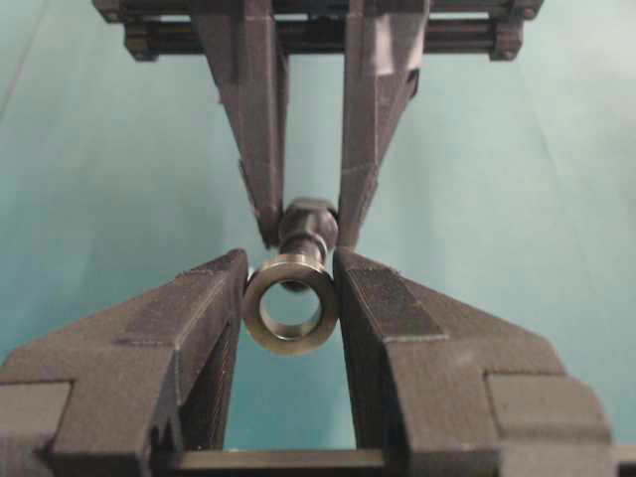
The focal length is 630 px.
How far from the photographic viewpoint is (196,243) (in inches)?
11.83

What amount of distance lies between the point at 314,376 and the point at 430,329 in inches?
7.40

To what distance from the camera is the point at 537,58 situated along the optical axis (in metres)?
0.410

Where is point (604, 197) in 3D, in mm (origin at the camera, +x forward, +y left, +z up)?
(338, -160, 20)

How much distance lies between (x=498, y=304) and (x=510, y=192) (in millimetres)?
69

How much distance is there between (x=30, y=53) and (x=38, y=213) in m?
0.118

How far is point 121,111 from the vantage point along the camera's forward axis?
1.126 ft

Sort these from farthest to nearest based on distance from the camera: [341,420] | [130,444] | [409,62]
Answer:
[341,420], [409,62], [130,444]

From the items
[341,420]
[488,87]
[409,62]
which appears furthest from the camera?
[488,87]

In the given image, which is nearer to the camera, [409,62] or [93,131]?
[409,62]

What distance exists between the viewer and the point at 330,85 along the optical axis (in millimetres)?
370

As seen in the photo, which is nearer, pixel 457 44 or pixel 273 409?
pixel 457 44

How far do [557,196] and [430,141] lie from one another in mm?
74

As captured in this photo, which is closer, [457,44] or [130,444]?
[130,444]

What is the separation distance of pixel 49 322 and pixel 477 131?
24.6 cm

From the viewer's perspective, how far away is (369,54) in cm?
16.3

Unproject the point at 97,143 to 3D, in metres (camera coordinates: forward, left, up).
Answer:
(0.328, 0.108, 0.047)

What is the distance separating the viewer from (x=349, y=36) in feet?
0.535

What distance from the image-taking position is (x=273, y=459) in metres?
0.072

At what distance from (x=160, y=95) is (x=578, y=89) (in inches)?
10.00

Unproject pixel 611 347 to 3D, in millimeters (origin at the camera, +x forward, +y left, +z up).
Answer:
(288, -140, -52)

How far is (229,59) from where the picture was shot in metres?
0.166

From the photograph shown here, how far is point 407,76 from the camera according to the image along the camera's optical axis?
0.164 metres
